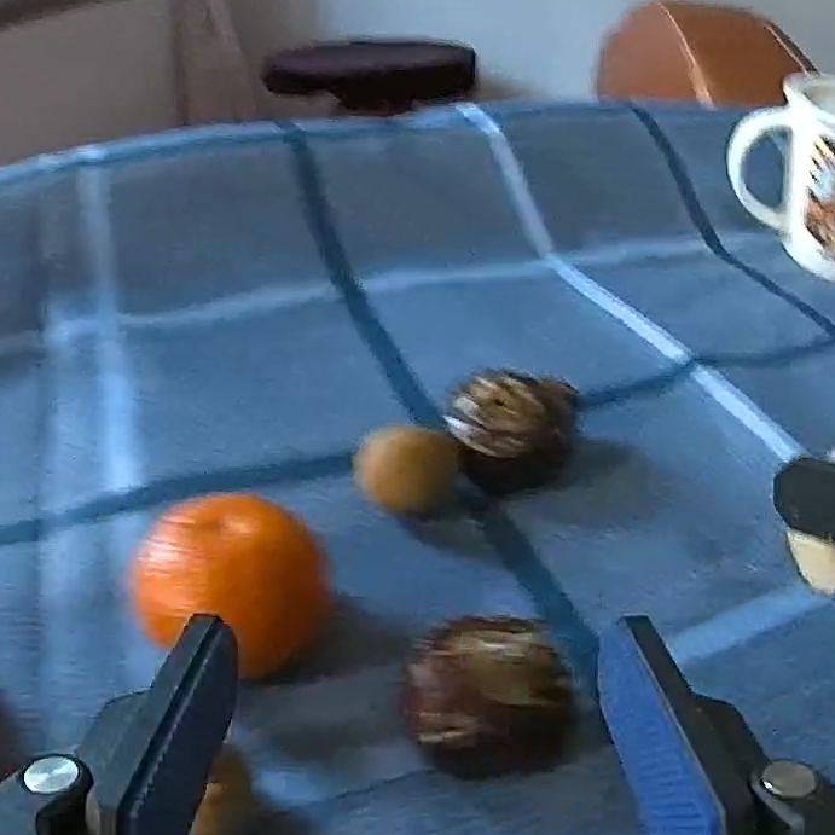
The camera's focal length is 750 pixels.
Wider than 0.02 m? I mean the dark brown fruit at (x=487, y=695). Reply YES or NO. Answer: YES.
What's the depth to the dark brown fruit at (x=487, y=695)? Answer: 14.5 cm.
